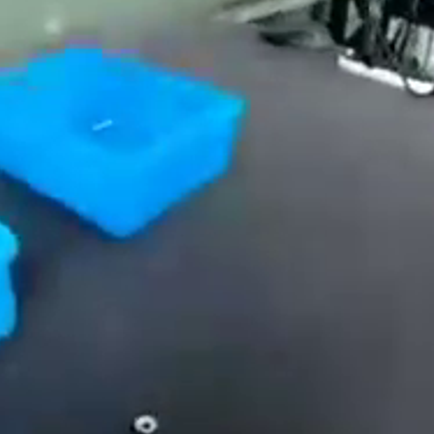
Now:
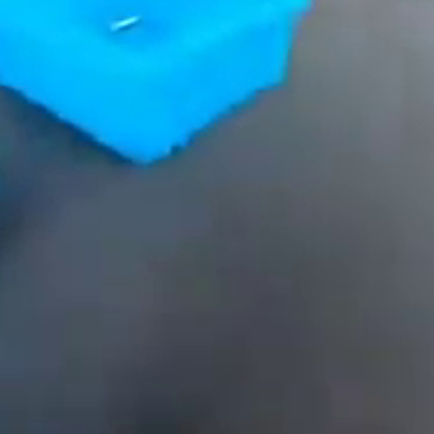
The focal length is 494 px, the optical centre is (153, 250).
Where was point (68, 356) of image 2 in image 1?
[78, 367]
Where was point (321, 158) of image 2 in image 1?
[255, 228]
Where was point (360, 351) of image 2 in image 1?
[282, 357]
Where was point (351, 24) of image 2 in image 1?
[287, 115]
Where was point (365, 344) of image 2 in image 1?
[285, 353]
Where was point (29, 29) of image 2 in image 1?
[36, 136]
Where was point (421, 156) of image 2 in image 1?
[335, 221]
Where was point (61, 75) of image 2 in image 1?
[60, 171]
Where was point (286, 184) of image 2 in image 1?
[228, 248]
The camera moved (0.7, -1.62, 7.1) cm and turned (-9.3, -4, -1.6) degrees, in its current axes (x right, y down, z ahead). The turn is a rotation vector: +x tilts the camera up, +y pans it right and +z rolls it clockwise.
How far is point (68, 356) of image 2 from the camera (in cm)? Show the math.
Match in image 1: (78, 367)
Lens distortion: small
Without the rotation = (78, 367) rotated by (9.3, 4, 1.6) degrees = (112, 283)
Disparity in y = 283 - 356 = -73 px
Pixels from centre = 283 - 250 = 33 px
Depth = (focal length × move down - pixels from centre × move ahead) / disparity = (494 × (-1.62) - 33 × 7.1) / (-73) = (-800.28 - 234.3) / (-73) = -1034.58 / (-73) = 14.2 cm
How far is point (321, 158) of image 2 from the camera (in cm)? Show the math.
Match in image 1: (255, 228)
Lens distortion: too large to triangulate
Estimated depth ≈ 20.4 cm
